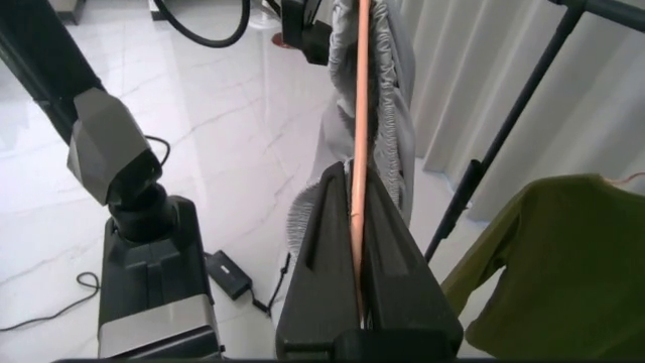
Operator: How much more remote from the camera is the spot at pixel (247, 90) than the spot at pixel (231, 349)? I need it in metres.
Robot: Behind the spot at pixel (231, 349), at a greater camera distance, sits the spot at pixel (247, 90), by 1.16 m.
Operator: Compare the spot at pixel (449, 42) with the spot at pixel (260, 100): which one is closer to the camera?
Robot: Measured from the camera, the closer of the spot at pixel (449, 42) and the spot at pixel (260, 100) is the spot at pixel (449, 42).
Operator: What's the distance from my viewpoint to the spot at pixel (266, 64)? I need it in metres.
Robot: Looking through the camera, the spot at pixel (266, 64) is about 2.56 m away.
Operator: Is the spot at pixel (175, 68) nearer than 1 m to the camera or not?
Robot: No
Operator: Need depth of the spot at pixel (184, 52) from the camera. I need it in metres.
Robot: Measured from the camera, the spot at pixel (184, 52) is 2.55 m away.
